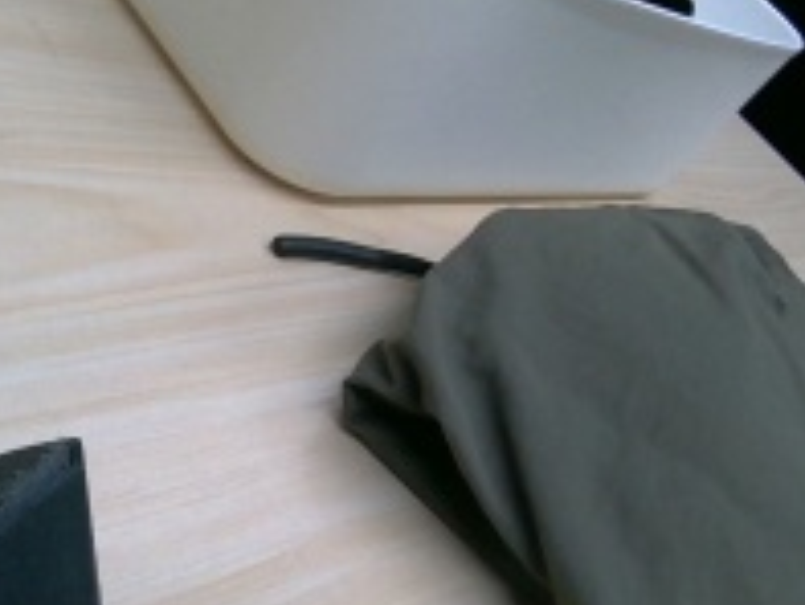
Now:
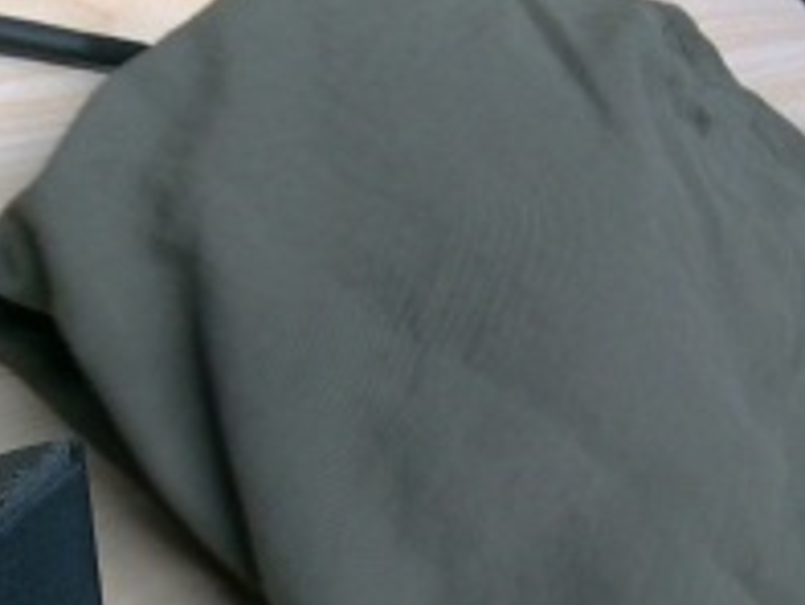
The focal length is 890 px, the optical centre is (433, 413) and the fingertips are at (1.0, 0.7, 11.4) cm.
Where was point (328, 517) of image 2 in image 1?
[583, 526]
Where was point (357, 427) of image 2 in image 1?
[593, 477]
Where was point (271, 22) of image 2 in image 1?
[512, 240]
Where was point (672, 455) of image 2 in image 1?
[784, 512]
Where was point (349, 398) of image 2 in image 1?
[587, 460]
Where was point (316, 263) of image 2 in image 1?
[560, 381]
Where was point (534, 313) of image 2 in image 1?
[691, 416]
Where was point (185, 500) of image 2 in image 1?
[498, 516]
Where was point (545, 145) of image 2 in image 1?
[684, 316]
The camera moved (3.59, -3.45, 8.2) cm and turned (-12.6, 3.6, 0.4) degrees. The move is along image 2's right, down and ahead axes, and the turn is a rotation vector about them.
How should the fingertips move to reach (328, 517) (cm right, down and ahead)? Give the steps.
Same point in image 1: (583, 526)
Lens distortion: small
With the camera's turn undone = (583, 526) rotated by (12.6, -3.6, -0.4) degrees = (525, 328)
Disparity in x = 525 - 328 = 197 px
Pixels from centre = 525 - 433 = 92 px
Depth = (focal length * move right - pixels from centre * move ahead) / disparity = (890 * 3.59 - 92 * 8.2) / 197 = (3195.1 - 754.4) / 197 = 2440.7 / 197 = 12.4 cm
Right of the camera = (x - centre x) * depth / focal length = (328 - 433) * 12.4 / 890 = -1.5 cm
Down from the camera = (y - centre y) * depth / focal length = (517 - 413) * 12.4 / 890 = 1.4 cm
Offset = (right, down, depth) - fingertips = (-1.5, 1.4, 12.4) - (1.0, 0.7, 11.4) = (-2.5, 0.7, 1.0) cm
Between the fingers? maybe
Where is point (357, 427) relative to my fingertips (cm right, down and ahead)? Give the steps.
Same point in image 1: (593, 477)
Lens distortion: small
With the camera's turn undone = (593, 477) rotated by (12.6, -3.6, -0.4) degrees = (536, 280)
Disparity in x = 536 - 357 = 179 px
Pixels from centre = 536 - 433 = 103 px
Depth = (focal length * move right - pixels from centre * move ahead) / disparity = (890 * 3.59 - 103 * 8.2) / 179 = (3195.1 - 844.6) / 179 = 2350.5 / 179 = 13.1 cm
Right of the camera = (x - centre x) * depth / focal length = (357 - 433) * 13.1 / 890 = -1.1 cm
Down from the camera = (y - centre y) * depth / focal length = (427 - 413) * 13.1 / 890 = 0.2 cm
Offset = (right, down, depth) - fingertips = (-1.1, 0.2, 13.1) - (1.0, 0.7, 11.4) = (-2.1, -0.5, 1.7) cm
Between the fingers? no
